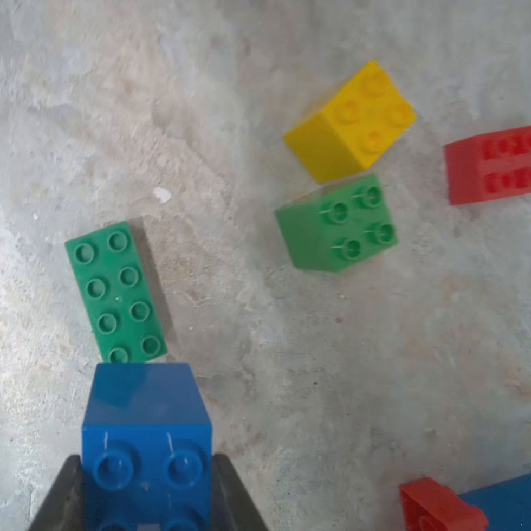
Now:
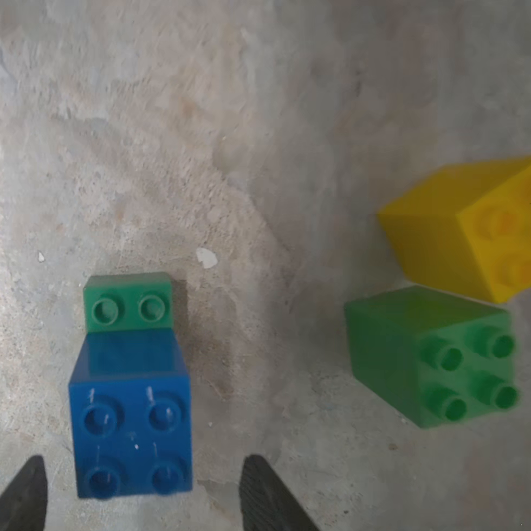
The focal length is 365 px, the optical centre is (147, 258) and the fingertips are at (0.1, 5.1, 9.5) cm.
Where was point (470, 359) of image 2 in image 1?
[354, 211]
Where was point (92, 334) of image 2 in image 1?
[79, 274]
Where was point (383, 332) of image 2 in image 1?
[297, 215]
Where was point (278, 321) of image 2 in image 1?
[227, 233]
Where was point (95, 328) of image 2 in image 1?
[79, 268]
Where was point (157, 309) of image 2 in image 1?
[122, 241]
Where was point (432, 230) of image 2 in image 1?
[313, 131]
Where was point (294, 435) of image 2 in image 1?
[259, 325]
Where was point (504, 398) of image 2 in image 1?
[385, 234]
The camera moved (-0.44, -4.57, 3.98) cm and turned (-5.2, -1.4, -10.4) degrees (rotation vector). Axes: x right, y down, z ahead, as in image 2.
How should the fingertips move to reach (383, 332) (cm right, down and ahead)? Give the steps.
Match in image 1: (297, 215)
Lens distortion: small
Corrected for the turn = (297, 215) rotated by (5.2, 1.4, 10.4) degrees = (318, 210)
Parallax in y = 210 - 332 = -122 px
Pixels from centre = 210 - 258 = -48 px
Depth = (focal length · move down - pixels from centre · move ahead) / parallax = (365 · (-4.57) - (-48) · 3.98) / (-122) = (-1668.05 - (-191.04)) / (-122) = -1477.01 / (-122) = 12.1 cm
Right of the camera ≈ 7.8 cm
Down from the camera ≈ 2.3 cm
From the fingertips = (right, down, depth) - fingertips = (7.8, 2.3, 12.1) - (0.1, 5.1, 9.5) = (7.7, -2.8, 2.6) cm
Would closing now pinch that exact spot? no
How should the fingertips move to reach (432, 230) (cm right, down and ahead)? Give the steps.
Match in image 1: (313, 131)
Lens distortion: small, but non-square pixels can throw off triangulation
Depth ≈ 12.3 cm
Right of the camera = (x - centre x) · depth / focal length = (432 - 147) · 12.3 / 365 = 9.6 cm
Down from the camera = (y - centre y) · depth / focal length = (230 - 258) · 12.3 / 365 = -0.9 cm
From the fingertips = (right, down, depth) - fingertips = (9.6, -0.9, 12.3) - (0.1, 5.1, 9.5) = (9.5, -6.0, 2.8) cm
Would closing now pinch that exact spot? no
